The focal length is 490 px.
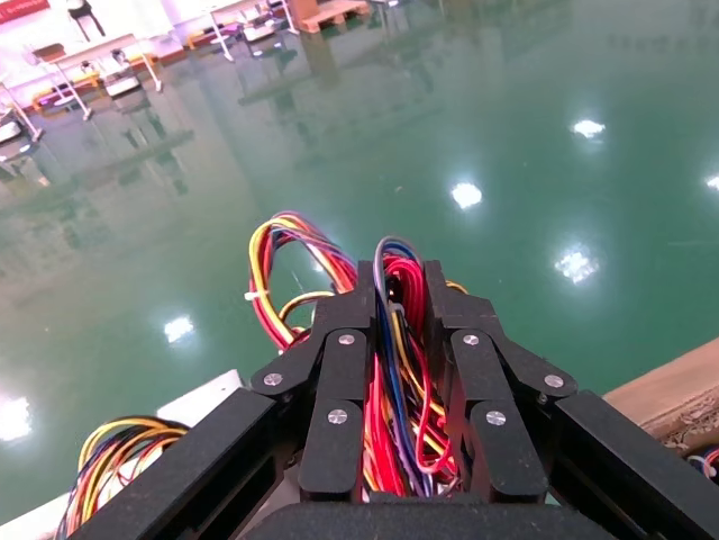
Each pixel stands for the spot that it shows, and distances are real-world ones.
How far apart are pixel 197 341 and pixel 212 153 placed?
1.90 m

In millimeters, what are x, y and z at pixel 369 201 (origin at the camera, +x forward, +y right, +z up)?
(2520, 51, 348)

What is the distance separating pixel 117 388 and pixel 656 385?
2.12 metres

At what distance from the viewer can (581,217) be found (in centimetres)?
191.8

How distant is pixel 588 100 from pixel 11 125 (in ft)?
19.38

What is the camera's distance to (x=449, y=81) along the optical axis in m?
3.40

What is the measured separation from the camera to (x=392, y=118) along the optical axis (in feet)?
10.47

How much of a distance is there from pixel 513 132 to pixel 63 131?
471.2 cm

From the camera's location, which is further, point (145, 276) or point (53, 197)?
point (53, 197)

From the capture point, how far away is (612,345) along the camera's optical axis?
4.694 ft

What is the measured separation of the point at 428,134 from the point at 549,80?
2.753ft

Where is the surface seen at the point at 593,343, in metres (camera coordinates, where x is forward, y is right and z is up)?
(1.459, 0.711, -0.224)

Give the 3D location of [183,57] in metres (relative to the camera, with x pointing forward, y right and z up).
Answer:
(6.095, -2.167, 2.616)

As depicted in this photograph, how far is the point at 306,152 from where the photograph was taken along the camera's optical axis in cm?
320.3

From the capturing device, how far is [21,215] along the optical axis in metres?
3.67

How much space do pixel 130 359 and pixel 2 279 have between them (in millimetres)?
1451

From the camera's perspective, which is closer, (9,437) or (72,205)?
(9,437)

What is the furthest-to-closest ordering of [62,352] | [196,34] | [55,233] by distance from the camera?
[196,34] → [55,233] → [62,352]

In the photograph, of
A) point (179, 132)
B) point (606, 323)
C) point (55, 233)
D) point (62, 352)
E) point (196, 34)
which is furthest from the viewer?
point (196, 34)

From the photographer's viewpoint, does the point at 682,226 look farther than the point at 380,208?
No

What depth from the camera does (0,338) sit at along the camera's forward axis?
8.244ft

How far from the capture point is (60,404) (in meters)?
2.04

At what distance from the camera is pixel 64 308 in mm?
2571
